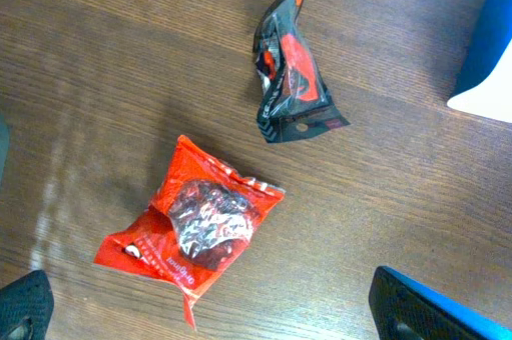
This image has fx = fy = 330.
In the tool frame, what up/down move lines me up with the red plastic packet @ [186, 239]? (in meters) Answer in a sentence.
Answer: The up/down offset of the red plastic packet @ [186, 239] from the tool axis, in the tool frame, is 0.106 meters down.
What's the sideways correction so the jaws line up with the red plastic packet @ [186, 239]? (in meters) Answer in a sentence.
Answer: The side offset from the fingertips to the red plastic packet @ [186, 239] works out to 0.022 meters left.
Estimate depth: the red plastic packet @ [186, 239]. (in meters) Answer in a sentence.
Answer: The scene depth at the red plastic packet @ [186, 239] is 0.284 meters.
